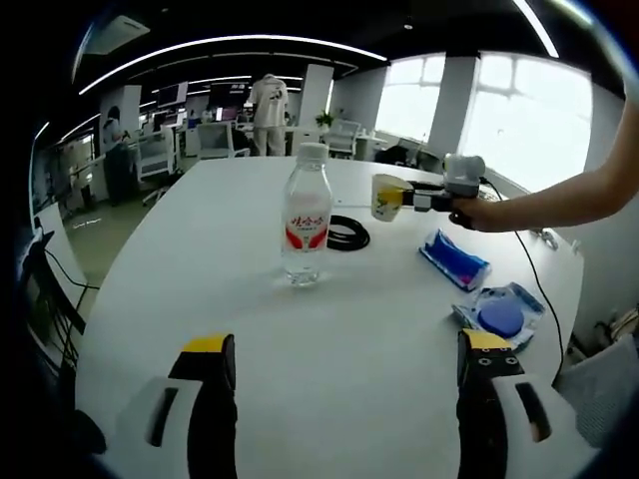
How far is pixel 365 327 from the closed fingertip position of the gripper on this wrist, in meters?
0.121

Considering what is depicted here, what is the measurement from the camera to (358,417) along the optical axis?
143 mm

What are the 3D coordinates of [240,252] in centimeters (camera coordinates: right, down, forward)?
(-15.7, 1.1, 30.6)

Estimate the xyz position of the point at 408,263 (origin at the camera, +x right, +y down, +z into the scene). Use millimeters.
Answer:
(119, 31, 354)

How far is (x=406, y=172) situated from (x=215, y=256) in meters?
1.038

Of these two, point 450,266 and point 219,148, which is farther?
point 219,148

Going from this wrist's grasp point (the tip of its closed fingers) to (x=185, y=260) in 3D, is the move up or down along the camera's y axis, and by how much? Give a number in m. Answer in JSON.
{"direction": "up", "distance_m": 0.027}

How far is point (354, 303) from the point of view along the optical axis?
0.262 metres

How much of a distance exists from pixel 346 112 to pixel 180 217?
5.852 metres

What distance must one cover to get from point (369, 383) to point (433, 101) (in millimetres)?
3732

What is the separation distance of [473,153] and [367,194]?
8.235 feet

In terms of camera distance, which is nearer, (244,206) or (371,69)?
(244,206)

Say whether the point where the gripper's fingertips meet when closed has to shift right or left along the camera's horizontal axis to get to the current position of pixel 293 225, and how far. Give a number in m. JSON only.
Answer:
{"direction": "left", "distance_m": 0.047}

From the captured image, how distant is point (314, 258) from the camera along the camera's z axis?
9.81 inches

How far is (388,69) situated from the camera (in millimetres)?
3246

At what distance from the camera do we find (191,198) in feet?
1.446

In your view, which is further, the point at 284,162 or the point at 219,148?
the point at 219,148

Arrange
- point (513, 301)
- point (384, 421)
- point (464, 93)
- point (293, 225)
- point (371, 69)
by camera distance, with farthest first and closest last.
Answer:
1. point (371, 69)
2. point (464, 93)
3. point (513, 301)
4. point (293, 225)
5. point (384, 421)

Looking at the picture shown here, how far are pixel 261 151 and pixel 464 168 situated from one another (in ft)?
8.415

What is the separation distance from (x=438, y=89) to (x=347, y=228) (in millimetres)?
3510

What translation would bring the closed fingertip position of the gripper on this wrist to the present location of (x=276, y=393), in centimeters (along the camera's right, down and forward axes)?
(-5.6, 8.3, 2.6)

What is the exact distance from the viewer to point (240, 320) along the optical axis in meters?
0.209

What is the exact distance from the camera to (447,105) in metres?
2.265

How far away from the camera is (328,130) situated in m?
2.949

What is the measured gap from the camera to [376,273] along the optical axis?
1.045 ft

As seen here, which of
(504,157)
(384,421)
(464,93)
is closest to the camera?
(384,421)

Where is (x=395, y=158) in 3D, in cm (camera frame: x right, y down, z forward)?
(71.4, -113.1, 249.3)
